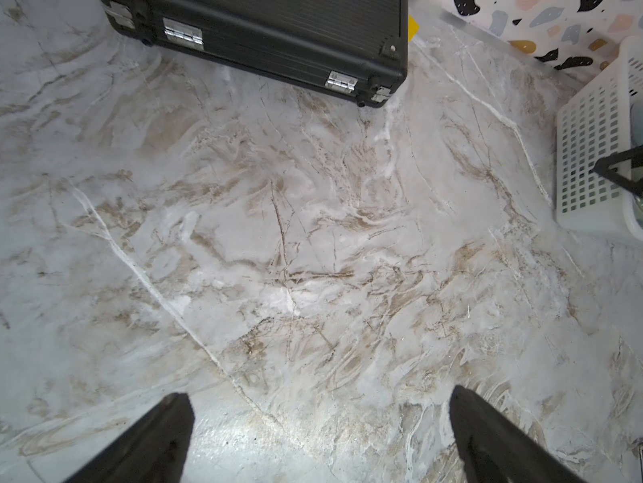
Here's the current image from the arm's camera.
The 3D distance between the point at (631, 227) and the point at (17, 436) comes to 0.662 m.
Of the point at (156, 221) and the point at (517, 292), the one sitting further away is the point at (517, 292).
The point at (631, 227) and the point at (580, 62) differ in depth, and the closer of them is the point at (631, 227).
Between the point at (408, 337) and the point at (552, 57), the object deeper in the scene is the point at (552, 57).
The actual distance between the point at (580, 62) and the point at (408, 337) is close to 0.560 m.
The point at (156, 221) and the point at (517, 292) sit about 0.477 m from each other.
